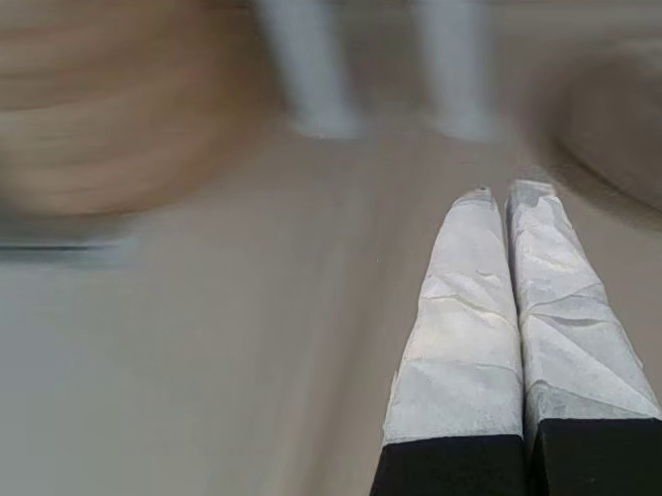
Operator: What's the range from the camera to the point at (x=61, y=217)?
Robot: It's 74.7 centimeters away.
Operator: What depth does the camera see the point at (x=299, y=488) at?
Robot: Looks like 46.4 centimeters.
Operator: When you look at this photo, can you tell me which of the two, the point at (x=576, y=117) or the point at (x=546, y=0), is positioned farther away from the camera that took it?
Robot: The point at (x=546, y=0) is the farther one.
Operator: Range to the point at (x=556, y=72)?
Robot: Its depth is about 70.9 centimeters.
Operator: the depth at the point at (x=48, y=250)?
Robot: Maybe 71.7 centimeters.
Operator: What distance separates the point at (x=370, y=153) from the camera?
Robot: 69.3 centimeters, roughly.
